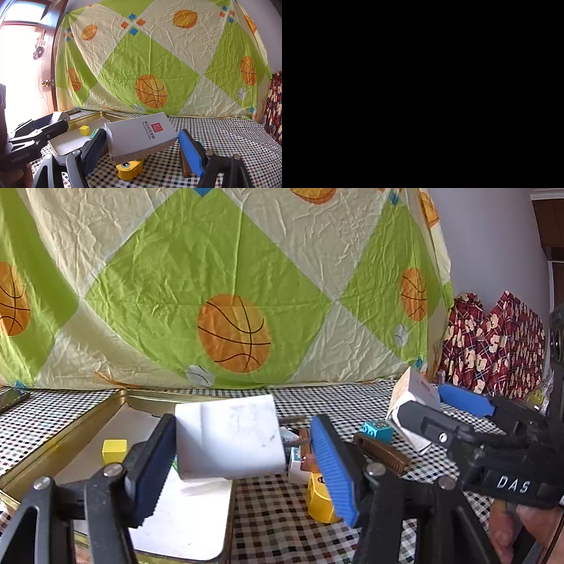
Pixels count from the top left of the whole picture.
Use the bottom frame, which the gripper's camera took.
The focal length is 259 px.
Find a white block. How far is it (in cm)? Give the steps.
Location: (229, 442)
Opposite edges: (176, 444), (280, 434)
Size in pixels = sqrt((280 - 176)^2 + (444 - 434)^2) = 104 px
Actual size: about 4.5 cm
Depth = focal length * actual size / size in pixels = 259 * 4.5 / 104 = 11.2 cm
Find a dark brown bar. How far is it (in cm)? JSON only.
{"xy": [381, 453], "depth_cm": 28.4}
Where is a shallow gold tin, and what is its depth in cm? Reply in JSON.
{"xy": [53, 461], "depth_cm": 20.2}
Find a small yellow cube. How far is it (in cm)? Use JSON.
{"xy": [113, 451], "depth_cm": 24.3}
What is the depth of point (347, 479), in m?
0.072
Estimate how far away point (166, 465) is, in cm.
9.4
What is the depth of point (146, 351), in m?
0.495
